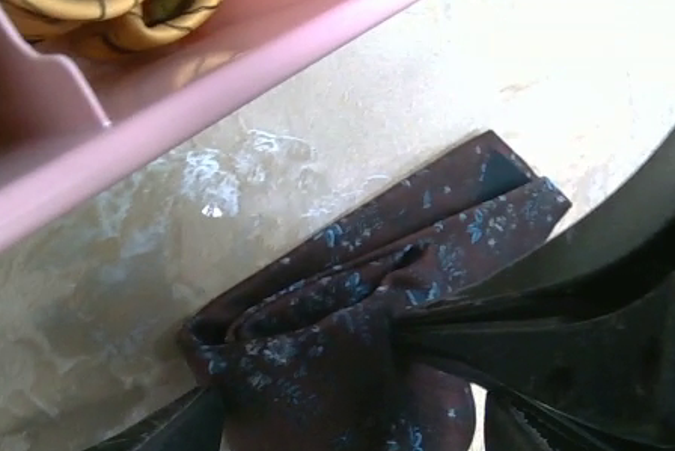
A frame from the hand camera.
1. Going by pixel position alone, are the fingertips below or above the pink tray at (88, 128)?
In the 2D image, the fingertips are below the pink tray at (88, 128).
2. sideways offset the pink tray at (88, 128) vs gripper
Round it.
I'd say 3 cm left.
